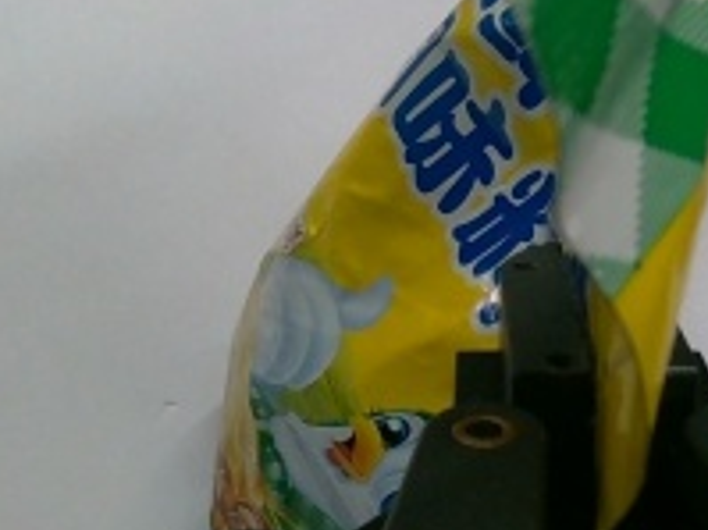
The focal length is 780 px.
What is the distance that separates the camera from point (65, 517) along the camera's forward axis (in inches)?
7.67

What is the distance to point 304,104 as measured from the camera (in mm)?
290

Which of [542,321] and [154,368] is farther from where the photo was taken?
[154,368]

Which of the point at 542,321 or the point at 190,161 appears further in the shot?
the point at 190,161

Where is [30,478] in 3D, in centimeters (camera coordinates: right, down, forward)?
(-7.6, 5.2, 19.9)

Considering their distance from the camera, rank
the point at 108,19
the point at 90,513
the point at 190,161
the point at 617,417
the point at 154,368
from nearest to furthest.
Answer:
the point at 617,417, the point at 90,513, the point at 154,368, the point at 190,161, the point at 108,19

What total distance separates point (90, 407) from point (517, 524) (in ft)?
0.564

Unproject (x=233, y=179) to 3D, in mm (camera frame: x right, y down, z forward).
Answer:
(-38, -28, 265)

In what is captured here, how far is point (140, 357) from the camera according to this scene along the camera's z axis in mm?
223

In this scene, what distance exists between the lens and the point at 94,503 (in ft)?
0.650

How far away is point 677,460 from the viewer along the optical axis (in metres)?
0.072

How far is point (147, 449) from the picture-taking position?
8.19 inches

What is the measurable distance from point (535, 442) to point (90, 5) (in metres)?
0.273

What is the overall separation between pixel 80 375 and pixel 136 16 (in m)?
0.144

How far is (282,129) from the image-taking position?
0.281 meters

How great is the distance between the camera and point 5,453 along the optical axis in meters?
0.201

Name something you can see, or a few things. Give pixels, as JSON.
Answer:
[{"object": "pouch", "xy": [450, 282]}]

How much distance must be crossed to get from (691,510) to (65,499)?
6.53 inches
